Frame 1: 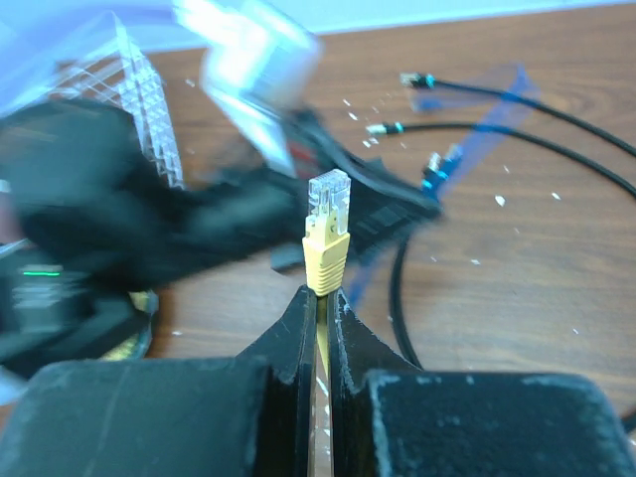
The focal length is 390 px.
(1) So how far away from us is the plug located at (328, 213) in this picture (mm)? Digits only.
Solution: 113
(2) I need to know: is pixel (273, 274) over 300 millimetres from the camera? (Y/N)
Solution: Y
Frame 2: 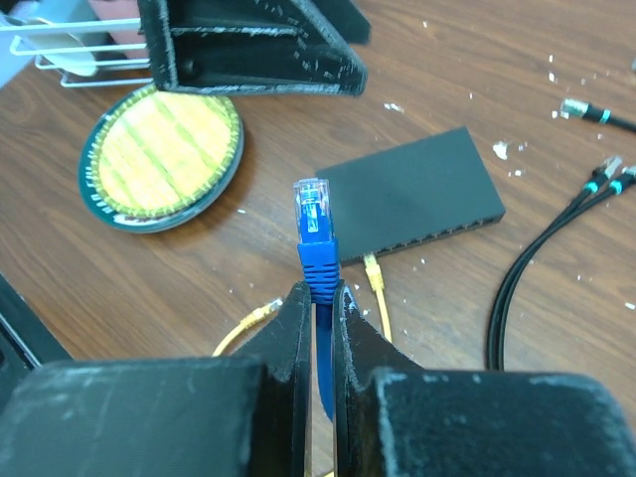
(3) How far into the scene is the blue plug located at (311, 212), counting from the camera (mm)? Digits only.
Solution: 132
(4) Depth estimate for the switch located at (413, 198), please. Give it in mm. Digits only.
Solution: 371
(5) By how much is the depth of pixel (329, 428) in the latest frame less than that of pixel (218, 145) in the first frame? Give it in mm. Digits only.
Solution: 246
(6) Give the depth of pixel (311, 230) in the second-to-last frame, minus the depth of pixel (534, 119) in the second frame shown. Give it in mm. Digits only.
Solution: -288
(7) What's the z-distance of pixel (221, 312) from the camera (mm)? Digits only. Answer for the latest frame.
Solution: 389
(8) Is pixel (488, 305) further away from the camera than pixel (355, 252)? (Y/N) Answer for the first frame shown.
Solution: Y
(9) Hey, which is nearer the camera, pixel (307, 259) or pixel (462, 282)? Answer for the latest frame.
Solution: pixel (307, 259)
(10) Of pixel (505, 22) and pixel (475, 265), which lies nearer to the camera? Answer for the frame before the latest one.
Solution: pixel (475, 265)
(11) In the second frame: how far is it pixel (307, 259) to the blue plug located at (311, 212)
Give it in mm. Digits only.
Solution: 15
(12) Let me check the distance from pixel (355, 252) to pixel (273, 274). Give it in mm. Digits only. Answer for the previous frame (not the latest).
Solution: 244
